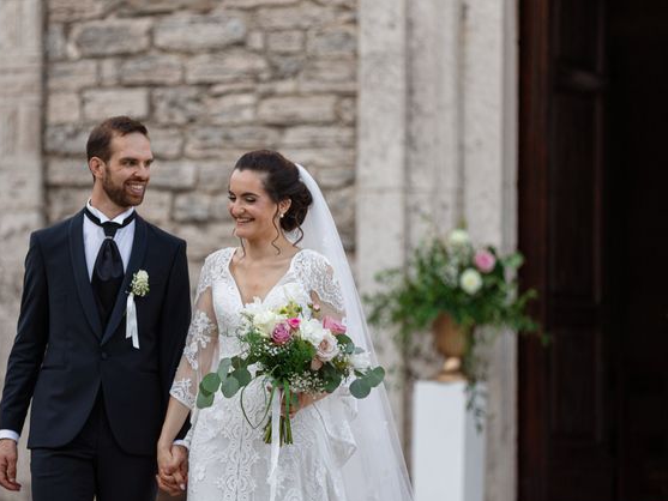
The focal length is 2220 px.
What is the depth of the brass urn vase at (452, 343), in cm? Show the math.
Opposite edges: (446, 313), (450, 382)
True span ≈ 34.3 cm
Span in the image = √((450 - 446)² + (382 - 313)²) = 69 px
Depth = focal length · true span / span in the image = 2220 · 34.3 / 69 = 1103.6 cm
